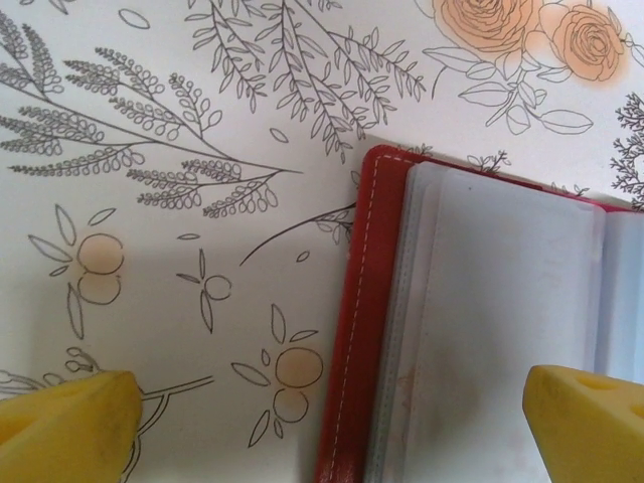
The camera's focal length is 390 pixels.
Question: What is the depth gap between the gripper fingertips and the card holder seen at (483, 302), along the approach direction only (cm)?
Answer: 2.1

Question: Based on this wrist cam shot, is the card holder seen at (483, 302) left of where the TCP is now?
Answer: No

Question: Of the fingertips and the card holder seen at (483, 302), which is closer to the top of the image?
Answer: The card holder seen at (483, 302)

